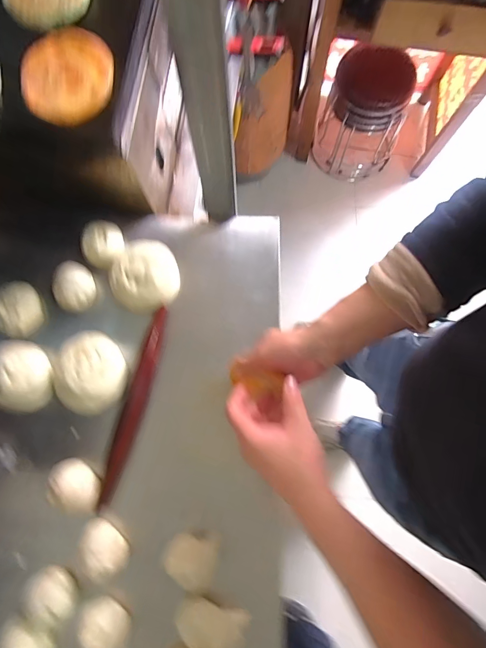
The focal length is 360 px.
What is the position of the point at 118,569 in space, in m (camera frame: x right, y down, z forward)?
(-0.186, 0.366, 0.533)

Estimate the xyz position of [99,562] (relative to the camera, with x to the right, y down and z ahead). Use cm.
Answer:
(-21.3, 35.3, 52.9)

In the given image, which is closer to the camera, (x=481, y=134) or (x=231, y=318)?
(x=231, y=318)

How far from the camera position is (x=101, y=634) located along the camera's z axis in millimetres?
513

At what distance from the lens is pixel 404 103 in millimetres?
1337

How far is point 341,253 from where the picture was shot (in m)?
1.867

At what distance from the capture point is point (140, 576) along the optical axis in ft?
1.776

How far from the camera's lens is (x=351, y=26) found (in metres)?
1.069

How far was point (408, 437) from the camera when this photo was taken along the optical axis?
1.499 feet

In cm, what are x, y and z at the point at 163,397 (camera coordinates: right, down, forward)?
(-15.2, 13.9, 67.7)

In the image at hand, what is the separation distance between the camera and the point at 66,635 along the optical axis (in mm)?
550

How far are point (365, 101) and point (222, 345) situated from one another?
1.150 meters

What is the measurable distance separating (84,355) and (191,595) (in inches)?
16.10

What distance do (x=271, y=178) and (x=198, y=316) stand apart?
1.250 m

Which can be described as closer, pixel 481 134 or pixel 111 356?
pixel 111 356

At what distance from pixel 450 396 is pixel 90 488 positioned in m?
0.541

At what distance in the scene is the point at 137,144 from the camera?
0.597m

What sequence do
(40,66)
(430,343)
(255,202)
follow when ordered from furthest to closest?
(255,202)
(40,66)
(430,343)

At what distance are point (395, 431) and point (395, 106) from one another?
1.322 m

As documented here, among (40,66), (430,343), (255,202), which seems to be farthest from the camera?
(255,202)

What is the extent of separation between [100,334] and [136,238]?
189 mm

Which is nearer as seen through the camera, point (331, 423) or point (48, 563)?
point (48, 563)

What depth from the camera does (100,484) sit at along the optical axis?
0.579 meters
